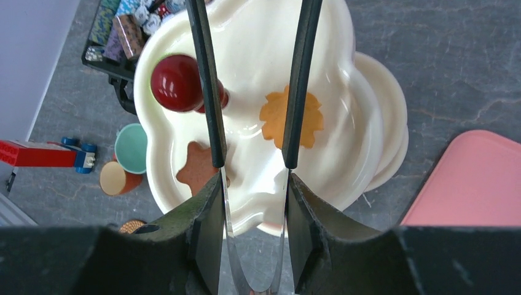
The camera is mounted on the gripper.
- I need to know whether the teal cup is less than 75 centimeters from the hand's fingertips.
- yes
- If you want to line up with the orange flower cookie located at <274, 110>, is it a left or a right move?
- right
- Distance the end effector must still advance to come level with the pink tray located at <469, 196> (centimetres)?
- approx. 8.5 centimeters
- Can you confirm the pink tray lies to the right of the end effector?
- yes
- What's the remaining forward stroke to the orange flower cookie located at <274, 110> (centimetres)?
- approx. 4.8 centimeters
